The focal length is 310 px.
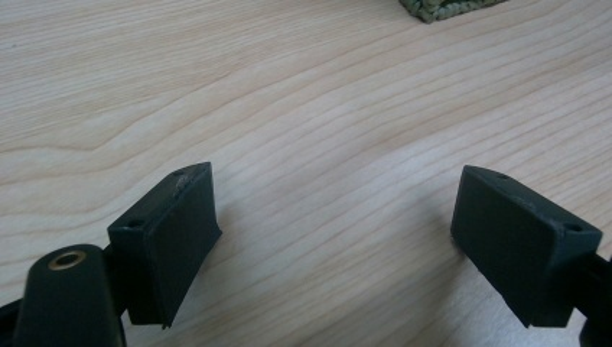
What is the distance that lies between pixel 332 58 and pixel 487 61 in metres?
0.067

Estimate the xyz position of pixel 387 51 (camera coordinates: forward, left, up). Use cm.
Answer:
(13.7, -3.6, 5.3)

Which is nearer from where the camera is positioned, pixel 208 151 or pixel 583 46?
pixel 208 151

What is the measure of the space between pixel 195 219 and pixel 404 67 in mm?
107

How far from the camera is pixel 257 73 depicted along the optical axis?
13.1 centimetres

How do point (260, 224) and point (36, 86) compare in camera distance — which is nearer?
point (260, 224)

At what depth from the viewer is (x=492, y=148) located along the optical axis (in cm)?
11.5

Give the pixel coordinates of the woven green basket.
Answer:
(446, 6)

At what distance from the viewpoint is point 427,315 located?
0.090m

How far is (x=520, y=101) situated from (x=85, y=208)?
166mm

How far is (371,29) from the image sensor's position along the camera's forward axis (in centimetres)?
14.3

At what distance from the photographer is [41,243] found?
9.9 cm

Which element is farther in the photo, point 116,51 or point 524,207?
point 116,51

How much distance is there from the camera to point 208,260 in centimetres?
9.6

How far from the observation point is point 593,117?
4.78 inches

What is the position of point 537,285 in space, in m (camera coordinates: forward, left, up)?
(0.063, -0.047, -0.023)

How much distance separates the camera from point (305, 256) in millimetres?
97
